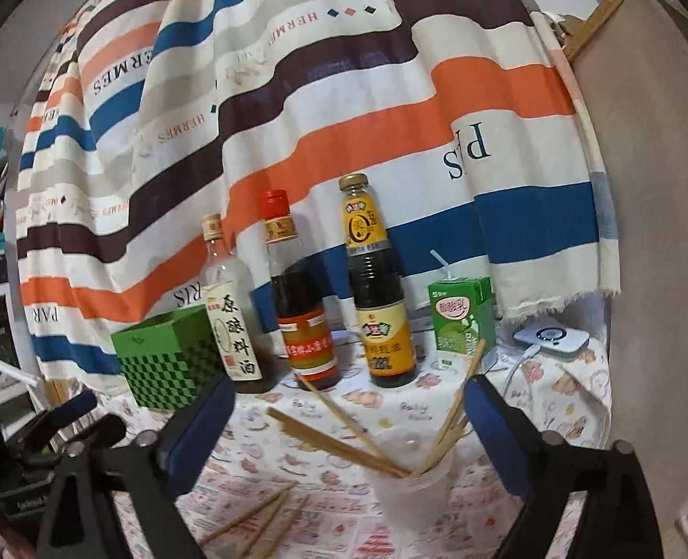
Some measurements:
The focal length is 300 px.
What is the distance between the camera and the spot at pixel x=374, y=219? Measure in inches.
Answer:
12.1
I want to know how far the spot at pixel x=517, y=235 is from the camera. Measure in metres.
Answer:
0.223
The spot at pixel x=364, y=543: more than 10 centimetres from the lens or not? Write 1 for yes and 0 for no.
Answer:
1
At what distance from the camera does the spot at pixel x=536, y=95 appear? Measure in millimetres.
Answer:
212
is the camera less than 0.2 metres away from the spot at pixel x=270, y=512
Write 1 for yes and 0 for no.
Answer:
0
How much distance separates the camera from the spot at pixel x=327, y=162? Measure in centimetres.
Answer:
32.5
